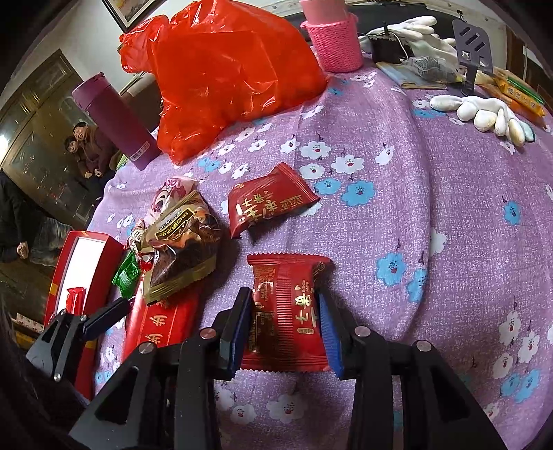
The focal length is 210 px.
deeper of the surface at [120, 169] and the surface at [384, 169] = surface at [120, 169]
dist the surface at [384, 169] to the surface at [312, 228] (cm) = 7.9
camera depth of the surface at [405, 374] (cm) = 6.0
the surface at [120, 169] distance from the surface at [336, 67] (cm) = 47.1
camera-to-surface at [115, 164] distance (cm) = 161.7
